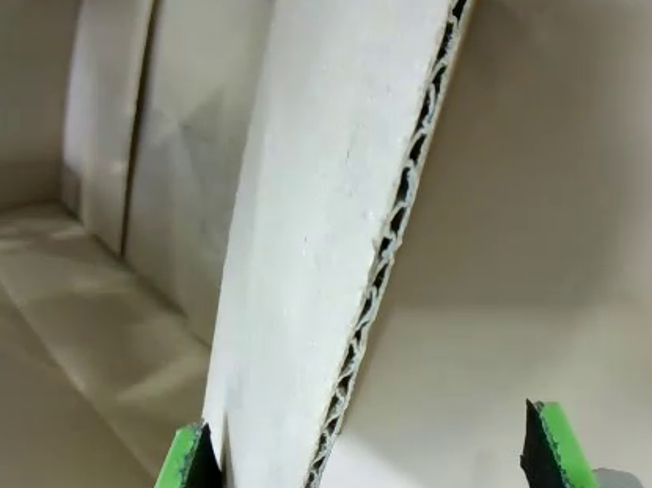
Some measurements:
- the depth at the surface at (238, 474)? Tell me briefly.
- Depth: 129 millimeters.
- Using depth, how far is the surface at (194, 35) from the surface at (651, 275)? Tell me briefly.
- ~286 millimeters
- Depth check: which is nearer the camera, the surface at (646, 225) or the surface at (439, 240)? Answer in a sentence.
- The surface at (646, 225) is closest.
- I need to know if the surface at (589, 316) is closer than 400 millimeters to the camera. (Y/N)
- Y
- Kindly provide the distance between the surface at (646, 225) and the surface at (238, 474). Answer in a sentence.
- That's roughly 164 millimeters.
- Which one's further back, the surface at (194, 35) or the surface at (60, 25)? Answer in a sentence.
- The farther one is the surface at (60, 25).
